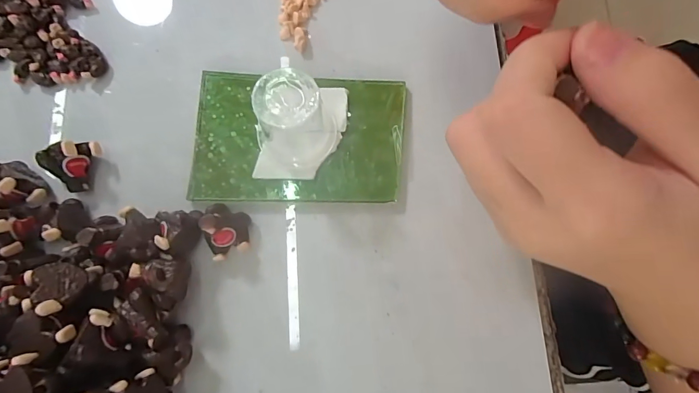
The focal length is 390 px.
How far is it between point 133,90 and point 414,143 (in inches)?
5.95

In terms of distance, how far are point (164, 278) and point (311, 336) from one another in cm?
6.9

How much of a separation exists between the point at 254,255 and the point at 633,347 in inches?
7.39

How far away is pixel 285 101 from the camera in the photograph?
15.8cm

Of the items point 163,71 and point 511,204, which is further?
point 163,71

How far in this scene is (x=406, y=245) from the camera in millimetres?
185

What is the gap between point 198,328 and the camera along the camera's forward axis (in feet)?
0.58

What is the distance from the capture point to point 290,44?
209 millimetres

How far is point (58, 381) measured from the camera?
0.14 meters

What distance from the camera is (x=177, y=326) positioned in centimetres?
17.4

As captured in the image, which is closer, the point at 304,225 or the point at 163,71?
the point at 304,225

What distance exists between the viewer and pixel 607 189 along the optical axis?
4.07 inches

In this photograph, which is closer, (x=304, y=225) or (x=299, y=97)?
(x=299, y=97)

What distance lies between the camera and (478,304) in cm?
18.2

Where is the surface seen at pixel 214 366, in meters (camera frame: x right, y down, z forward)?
(-0.061, 0.076, 0.173)

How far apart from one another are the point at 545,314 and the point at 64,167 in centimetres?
23.7

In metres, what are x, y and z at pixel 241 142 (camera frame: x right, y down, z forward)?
(-0.054, -0.027, 0.192)

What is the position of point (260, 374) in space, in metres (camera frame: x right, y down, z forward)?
(-0.040, 0.080, 0.174)

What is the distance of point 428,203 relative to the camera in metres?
0.19

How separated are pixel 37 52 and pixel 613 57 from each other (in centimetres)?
25.7

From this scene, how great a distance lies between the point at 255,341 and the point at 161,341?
40mm

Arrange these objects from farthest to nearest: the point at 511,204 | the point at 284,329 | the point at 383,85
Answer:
the point at 383,85 → the point at 284,329 → the point at 511,204

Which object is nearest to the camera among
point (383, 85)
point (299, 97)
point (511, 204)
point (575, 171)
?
point (575, 171)
